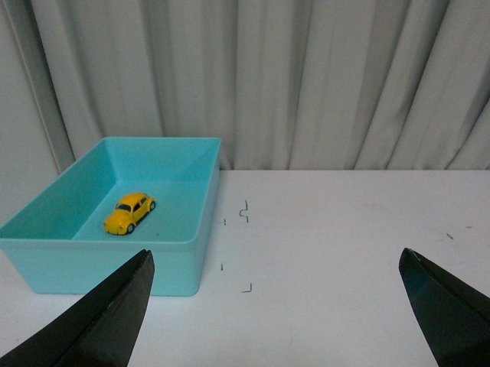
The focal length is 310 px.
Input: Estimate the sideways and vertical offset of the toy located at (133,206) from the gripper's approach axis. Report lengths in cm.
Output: Left by 19.0 centimeters, then down by 20.6 centimeters
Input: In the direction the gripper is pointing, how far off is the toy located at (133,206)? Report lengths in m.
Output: Approximately 0.340 meters
